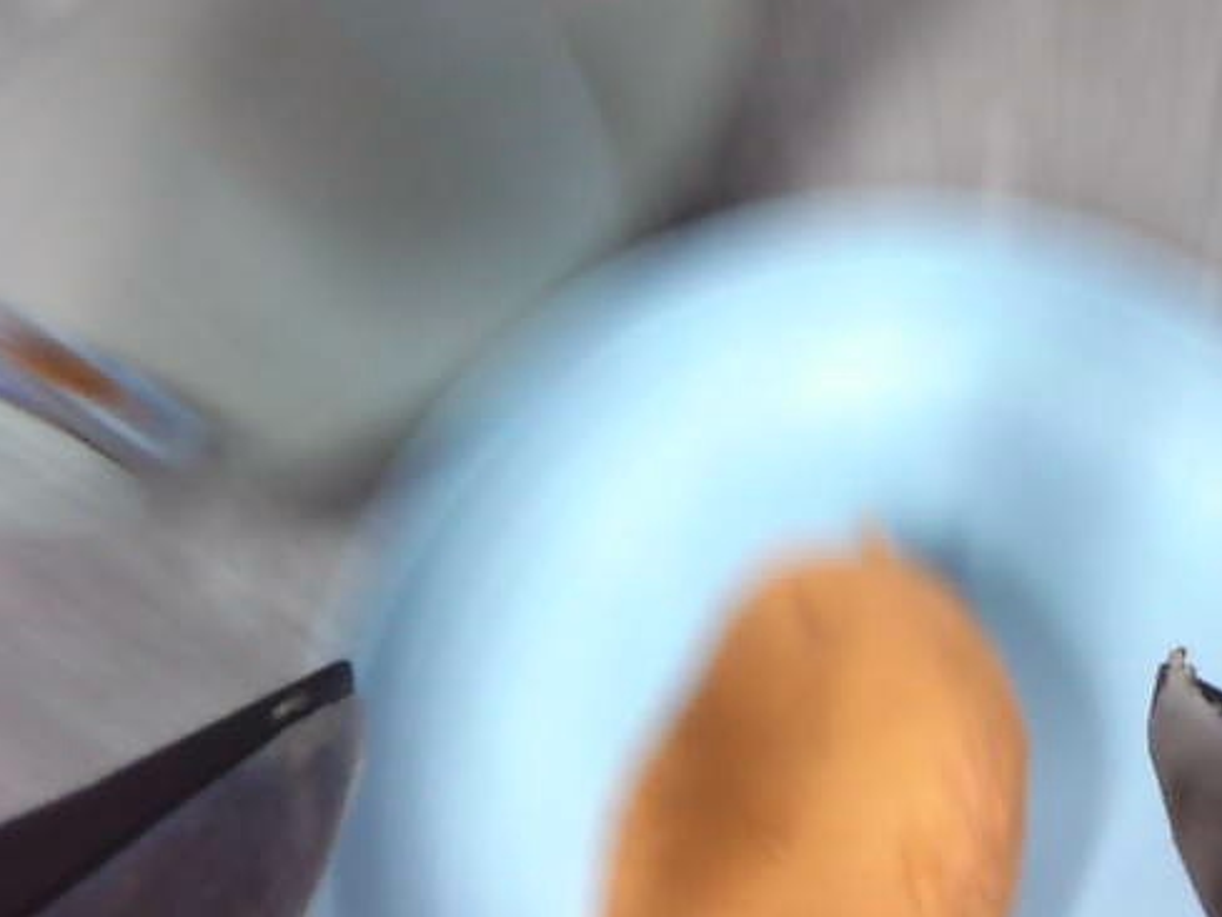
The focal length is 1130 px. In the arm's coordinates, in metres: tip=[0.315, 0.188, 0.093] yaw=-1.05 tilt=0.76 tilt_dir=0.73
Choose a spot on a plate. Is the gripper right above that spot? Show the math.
Plate: pixel (1083, 427)
Where the gripper would land: (794, 725)
Error right in the image ≈ 0.047 m
Error up in the image ≈ 0.062 m
Image right, in the arm's axes = (cos(yaw), sin(yaw)) = (cos(-1.05), sin(-1.05)) = (0.498, -0.867)
Image up, in the arm's axes = (-sin(yaw), cos(yaw)) = (0.867, 0.498)
Move = error right × image right + error up × image up = 0.047 × (0.498, -0.867) + 0.062 × (0.867, 0.498) = (0.077, -0.010) m
Goal = tip + move = (0.315, 0.188) + (0.077, -0.010) = (0.392, 0.178) m
Length of the move = √(0.077² + (-0.010)²) = 0.078 m
Lined up (within 0.02 m)? 0.078 ≥ 0.02, so no
